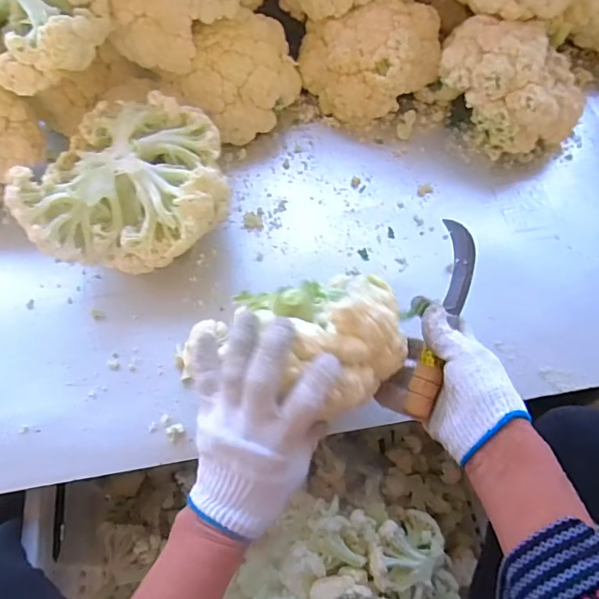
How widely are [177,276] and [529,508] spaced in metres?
0.436

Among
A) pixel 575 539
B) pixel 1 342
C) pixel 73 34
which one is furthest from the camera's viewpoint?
pixel 1 342

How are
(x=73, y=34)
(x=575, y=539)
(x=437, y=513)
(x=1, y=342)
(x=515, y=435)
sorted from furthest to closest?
(x=437, y=513) → (x=1, y=342) → (x=73, y=34) → (x=515, y=435) → (x=575, y=539)

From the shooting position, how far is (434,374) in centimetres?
43.1

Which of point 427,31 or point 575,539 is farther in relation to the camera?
point 427,31

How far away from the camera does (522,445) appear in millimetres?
360

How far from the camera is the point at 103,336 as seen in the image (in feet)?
1.871

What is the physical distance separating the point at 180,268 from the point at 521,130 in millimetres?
459

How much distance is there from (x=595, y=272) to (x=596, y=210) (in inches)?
3.59

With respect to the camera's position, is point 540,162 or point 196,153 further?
point 540,162

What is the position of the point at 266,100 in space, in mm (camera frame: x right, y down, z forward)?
(-43, -258, 649)

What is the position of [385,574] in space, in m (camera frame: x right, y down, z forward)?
(0.089, 0.283, 0.515)

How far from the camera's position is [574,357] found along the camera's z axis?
0.569 meters

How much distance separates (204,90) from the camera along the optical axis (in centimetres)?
62.4

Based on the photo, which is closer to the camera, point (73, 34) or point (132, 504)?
point (73, 34)

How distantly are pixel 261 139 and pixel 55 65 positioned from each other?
0.266 m

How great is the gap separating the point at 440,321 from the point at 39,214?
0.400m

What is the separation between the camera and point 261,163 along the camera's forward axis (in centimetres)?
67.9

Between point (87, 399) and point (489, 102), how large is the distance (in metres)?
0.588

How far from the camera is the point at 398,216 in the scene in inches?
25.30

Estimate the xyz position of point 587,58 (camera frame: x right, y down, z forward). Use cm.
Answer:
(43.2, -36.2, 75.8)

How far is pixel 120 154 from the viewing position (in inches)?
21.31

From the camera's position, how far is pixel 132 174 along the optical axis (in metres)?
0.527
